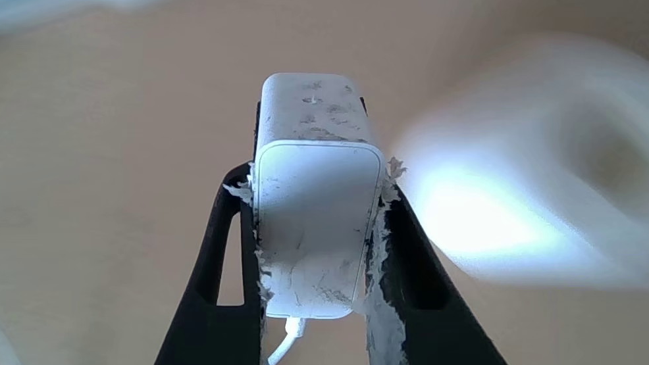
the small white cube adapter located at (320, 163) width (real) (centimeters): 2.9
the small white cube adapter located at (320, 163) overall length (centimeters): 6.7
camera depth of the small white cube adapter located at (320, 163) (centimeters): 9.4
